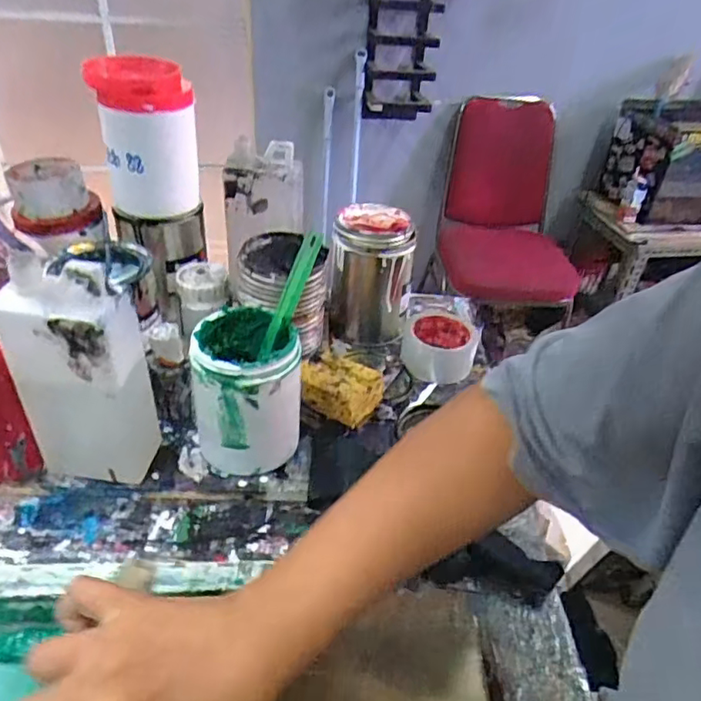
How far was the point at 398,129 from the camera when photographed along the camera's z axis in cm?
197.6

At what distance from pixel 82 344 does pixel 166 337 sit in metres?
0.126

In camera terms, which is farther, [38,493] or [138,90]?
[138,90]

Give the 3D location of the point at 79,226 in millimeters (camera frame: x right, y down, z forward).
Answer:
(-320, -146, 687)

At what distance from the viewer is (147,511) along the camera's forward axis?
552 millimetres

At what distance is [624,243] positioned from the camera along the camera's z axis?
6.595 ft

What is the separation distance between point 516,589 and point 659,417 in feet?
0.986

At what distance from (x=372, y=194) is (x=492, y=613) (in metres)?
2.039

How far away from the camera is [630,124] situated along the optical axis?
185.5 cm

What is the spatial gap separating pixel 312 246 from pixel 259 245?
0.220 metres

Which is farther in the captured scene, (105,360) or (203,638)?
(105,360)

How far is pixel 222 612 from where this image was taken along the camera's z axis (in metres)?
0.333

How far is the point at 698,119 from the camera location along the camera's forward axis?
185.8 cm

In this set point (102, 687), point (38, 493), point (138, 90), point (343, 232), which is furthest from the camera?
point (343, 232)

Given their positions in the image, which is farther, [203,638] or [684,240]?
[684,240]

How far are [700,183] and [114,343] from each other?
199.7cm

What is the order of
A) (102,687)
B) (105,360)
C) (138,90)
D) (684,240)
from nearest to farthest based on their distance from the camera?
(102,687), (105,360), (138,90), (684,240)

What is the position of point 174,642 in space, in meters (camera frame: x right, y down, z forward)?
(-0.093, 0.155, 0.308)

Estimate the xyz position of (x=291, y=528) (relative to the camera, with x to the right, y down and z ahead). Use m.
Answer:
(-0.056, 0.171, 0.557)

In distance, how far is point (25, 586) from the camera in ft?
1.427

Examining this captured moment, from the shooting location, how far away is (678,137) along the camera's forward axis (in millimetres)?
1821

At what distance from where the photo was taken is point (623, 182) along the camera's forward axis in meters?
1.914

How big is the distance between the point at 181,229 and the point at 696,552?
0.632m
